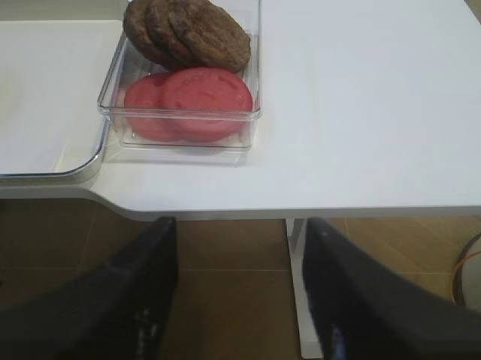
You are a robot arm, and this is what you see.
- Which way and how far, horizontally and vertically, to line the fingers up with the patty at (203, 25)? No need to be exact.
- Shift 4cm left and 7cm up.
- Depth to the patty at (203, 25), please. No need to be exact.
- Around 37cm.
